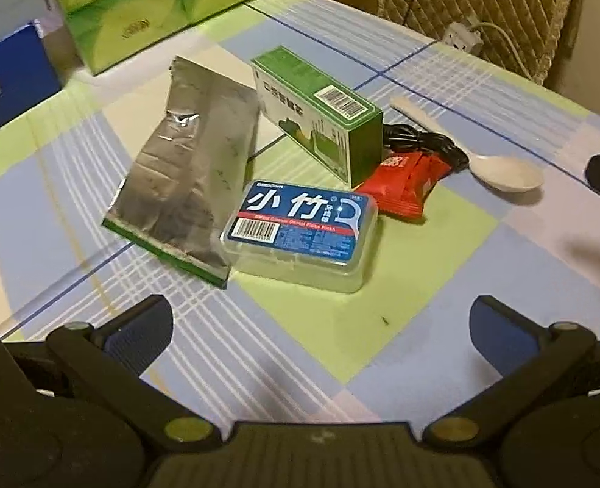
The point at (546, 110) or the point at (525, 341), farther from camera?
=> the point at (546, 110)
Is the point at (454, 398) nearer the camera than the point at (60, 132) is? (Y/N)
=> Y
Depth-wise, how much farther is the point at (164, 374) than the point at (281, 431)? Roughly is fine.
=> approximately 7 inches
